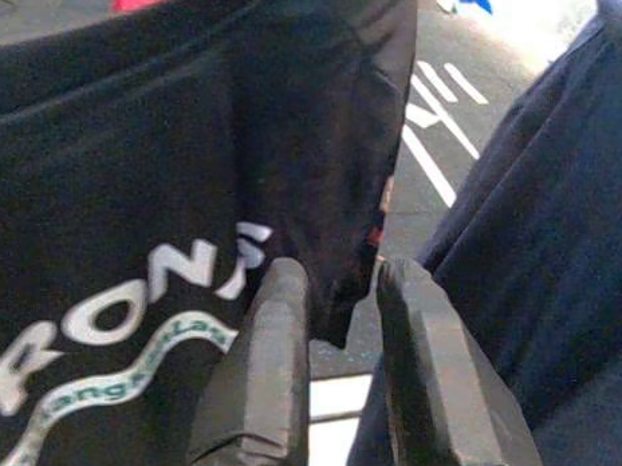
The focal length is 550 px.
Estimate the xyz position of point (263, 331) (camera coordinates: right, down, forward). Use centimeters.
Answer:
(-0.7, 1.4, 7.8)

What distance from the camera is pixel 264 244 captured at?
0.295 m

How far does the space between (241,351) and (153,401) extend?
242 millimetres

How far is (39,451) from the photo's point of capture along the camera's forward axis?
25.0 cm

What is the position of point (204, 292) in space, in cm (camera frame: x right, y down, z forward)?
(-5.3, 3.0, 27.4)

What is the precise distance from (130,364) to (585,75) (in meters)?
0.243

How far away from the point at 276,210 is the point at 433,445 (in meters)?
0.228

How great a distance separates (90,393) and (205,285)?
0.073 m

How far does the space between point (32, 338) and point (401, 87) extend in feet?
0.665

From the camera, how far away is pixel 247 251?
0.957ft

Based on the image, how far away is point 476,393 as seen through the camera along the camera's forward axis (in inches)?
2.69

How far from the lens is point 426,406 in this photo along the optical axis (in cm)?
6.8

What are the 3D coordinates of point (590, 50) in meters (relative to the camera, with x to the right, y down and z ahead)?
(0.114, -0.075, 0.219)

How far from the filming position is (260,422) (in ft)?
0.214

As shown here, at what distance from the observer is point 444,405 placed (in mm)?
66

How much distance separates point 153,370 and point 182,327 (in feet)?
0.092

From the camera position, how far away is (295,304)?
0.284 ft

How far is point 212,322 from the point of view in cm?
28.8
